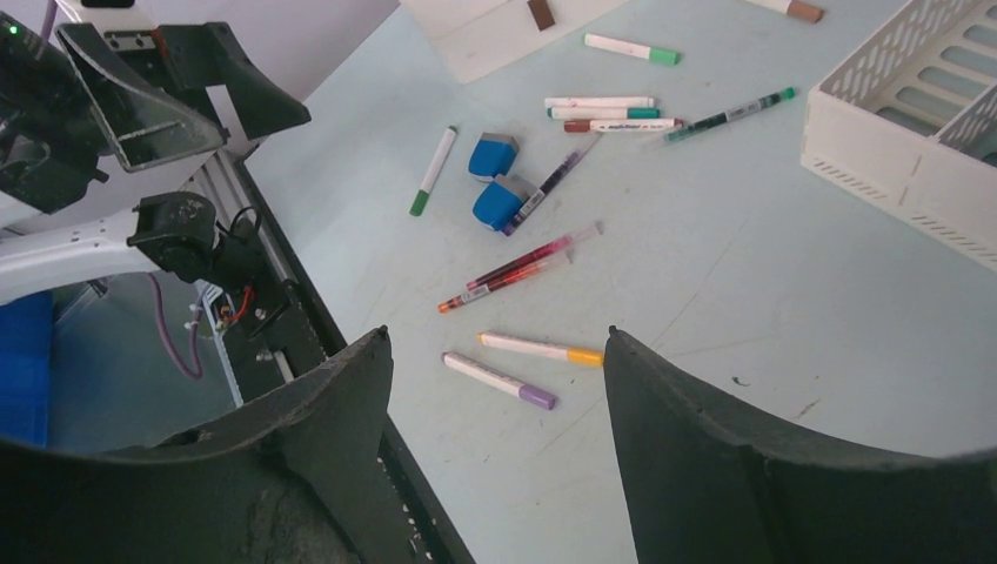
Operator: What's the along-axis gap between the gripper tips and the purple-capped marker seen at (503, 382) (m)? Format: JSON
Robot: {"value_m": 0.134}
